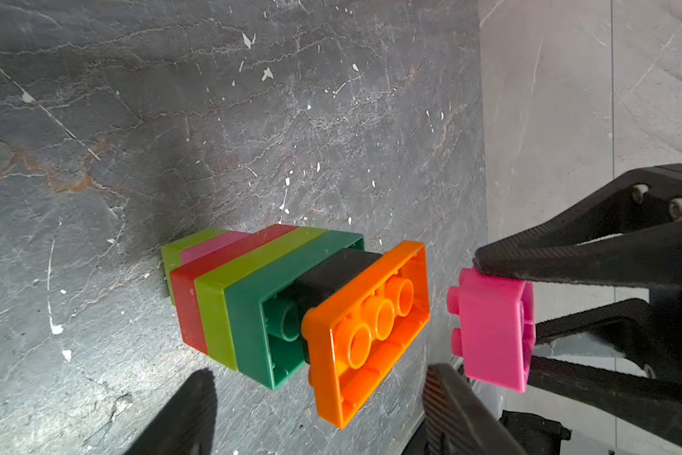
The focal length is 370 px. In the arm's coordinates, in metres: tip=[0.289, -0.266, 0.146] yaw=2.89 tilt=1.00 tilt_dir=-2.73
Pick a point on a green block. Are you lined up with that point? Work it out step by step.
Green block: at (251, 301)
Where the gripper would land if lowered vertically: (108, 309)
Error right in the image ≈ 0.004 m
Error up in the image ≈ 0.017 m
Image right, in the arm's axes = (cos(yaw), sin(yaw)) = (cos(2.89), sin(2.89)) = (-0.969, 0.249)
Image up, in the arm's axes = (-sin(yaw), cos(yaw)) = (-0.249, -0.969)
Move = error right × image right + error up × image up = 0.004 × (-0.969, 0.249) + 0.017 × (-0.249, -0.969) = (-0.008, -0.015) m
Goal = tip + move = (0.289, -0.266) + (-0.008, -0.015) = (0.281, -0.281) m
Distance to move = √((-0.008)² + (-0.015)²) = 0.017 m
Lined up (within 0.02 m)? 0.017 < 0.02, so yes
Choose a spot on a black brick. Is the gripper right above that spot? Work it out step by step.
Black brick: at (332, 275)
Where the gripper would land if lowered vertically: (108, 309)
Error right in the image ≈ 0.027 m
Error up in the image ≈ 0.023 m
Image right, in the arm's axes = (cos(yaw), sin(yaw)) = (cos(2.89), sin(2.89)) = (-0.969, 0.249)
Image up, in the arm's axes = (-sin(yaw), cos(yaw)) = (-0.249, -0.969)
Move = error right × image right + error up × image up = 0.027 × (-0.969, 0.249) + 0.023 × (-0.249, -0.969) = (-0.032, -0.016) m
Goal = tip + move = (0.289, -0.266) + (-0.032, -0.016) = (0.257, -0.282) m
Distance to move = √((-0.032)² + (-0.016)²) = 0.036 m
Lined up (within 0.02 m)? 0.036 ≥ 0.02, so no
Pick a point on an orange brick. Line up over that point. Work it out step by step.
Orange brick: at (373, 331)
Where the gripper would land if lowered vertically: (108, 309)
Error right in the image ≈ 0.027 m
Error up in the image ≈ 0.008 m (measured parallel to the ground, though from here the point appears below the landing spot)
Image right, in the arm's axes = (cos(yaw), sin(yaw)) = (cos(2.89), sin(2.89)) = (-0.969, 0.249)
Image up, in the arm's axes = (-sin(yaw), cos(yaw)) = (-0.249, -0.969)
Move = error right × image right + error up × image up = 0.027 × (-0.969, 0.249) + 0.008 × (-0.249, -0.969) = (-0.028, -0.001) m
Goal = tip + move = (0.289, -0.266) + (-0.028, -0.001) = (0.261, -0.267) m
Distance to move = √((-0.028)² + (-0.001)²) = 0.028 m
Lined up to begin with (within 0.02 m)? 0.028 ≥ 0.02, so no
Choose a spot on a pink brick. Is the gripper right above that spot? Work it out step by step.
Pink brick: at (494, 329)
Where the gripper would land if lowered vertically: (108, 309)
Error right in the image ≈ 0.057 m
Error up in the image ≈ 0.007 m (measured parallel to the ground, though from here the point appears below the landing spot)
Image right, in the arm's axes = (cos(yaw), sin(yaw)) = (cos(2.89), sin(2.89)) = (-0.969, 0.249)
Image up, in the arm's axes = (-sin(yaw), cos(yaw)) = (-0.249, -0.969)
Move = error right × image right + error up × image up = 0.057 × (-0.969, 0.249) + 0.007 × (-0.249, -0.969) = (-0.057, 0.007) m
Goal = tip + move = (0.289, -0.266) + (-0.057, 0.007) = (0.232, -0.259) m
Distance to move = √((-0.057)² + 0.007²) = 0.057 m
Lined up (within 0.02 m)? 0.057 ≥ 0.02, so no
